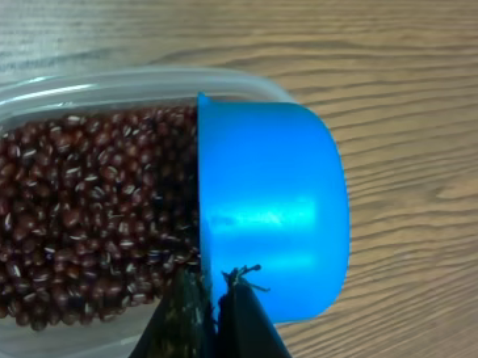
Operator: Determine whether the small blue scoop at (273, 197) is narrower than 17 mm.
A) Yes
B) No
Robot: B)
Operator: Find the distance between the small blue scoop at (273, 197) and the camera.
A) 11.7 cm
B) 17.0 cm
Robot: A)
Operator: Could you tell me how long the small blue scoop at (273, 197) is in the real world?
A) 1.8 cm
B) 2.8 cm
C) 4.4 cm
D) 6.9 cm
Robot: D)
